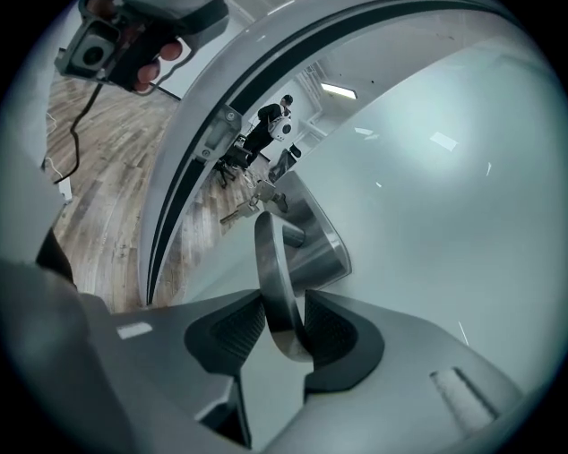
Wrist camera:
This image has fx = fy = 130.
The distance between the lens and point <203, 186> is 1.57 m.
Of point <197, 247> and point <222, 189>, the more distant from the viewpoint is point <222, 189>.
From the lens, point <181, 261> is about 0.91 m away.
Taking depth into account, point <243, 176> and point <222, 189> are 0.85 m apart.
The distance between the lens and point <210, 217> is 1.40 m.
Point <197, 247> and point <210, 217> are 0.43 m apart.
